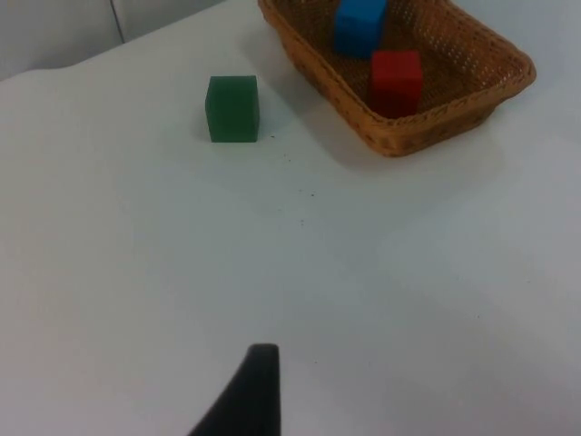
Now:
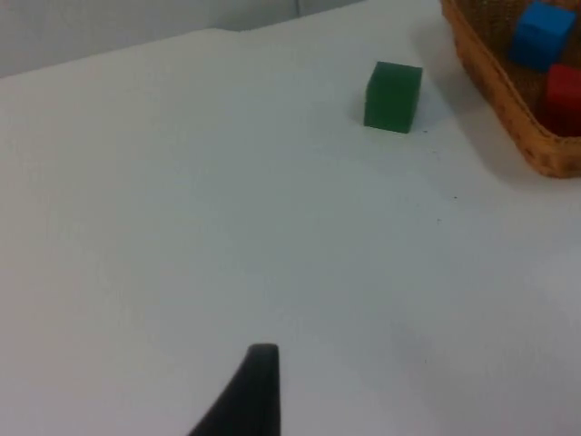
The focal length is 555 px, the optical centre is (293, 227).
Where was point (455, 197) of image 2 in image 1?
[313, 195]
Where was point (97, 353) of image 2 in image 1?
out of view
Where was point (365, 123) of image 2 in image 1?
[212, 140]
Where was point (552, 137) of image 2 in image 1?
[385, 121]
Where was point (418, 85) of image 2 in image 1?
[256, 93]
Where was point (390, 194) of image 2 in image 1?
[252, 205]
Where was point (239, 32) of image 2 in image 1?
[61, 68]
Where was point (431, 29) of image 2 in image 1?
[258, 35]
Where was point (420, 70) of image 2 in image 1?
[254, 78]
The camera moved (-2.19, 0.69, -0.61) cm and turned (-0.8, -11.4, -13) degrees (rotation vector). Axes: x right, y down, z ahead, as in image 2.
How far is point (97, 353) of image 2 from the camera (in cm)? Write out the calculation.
In image 1: out of view, so can't triangulate
Depth by eye ~ 43.7 cm
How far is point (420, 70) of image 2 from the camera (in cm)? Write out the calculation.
In image 1: (254, 78)
Lens distortion: small
Corrected for the turn = (254, 78) rotated by (0.8, 11.4, 13) degrees = (400, 75)
Shift in x = 400 - 420 = -20 px
Pixels from centre = 400 - 293 = 107 px
Depth = (focal length * move right - pixels from centre * move ahead) / shift = (555 * (-2.19) - 107 * (-0.61)) / (-20) = (-1215.45 - (-65.27)) / (-20) = -1150.18 / (-20) = 57.5 cm
